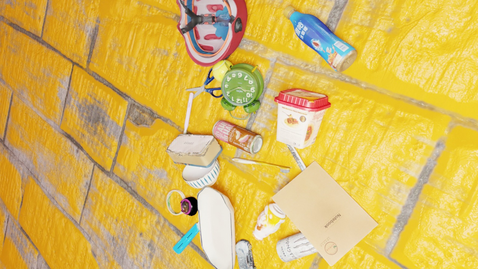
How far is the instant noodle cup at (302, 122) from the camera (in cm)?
84.1
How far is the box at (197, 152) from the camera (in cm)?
103.9
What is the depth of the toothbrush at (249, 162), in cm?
96.1
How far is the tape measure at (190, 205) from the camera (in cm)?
110.5
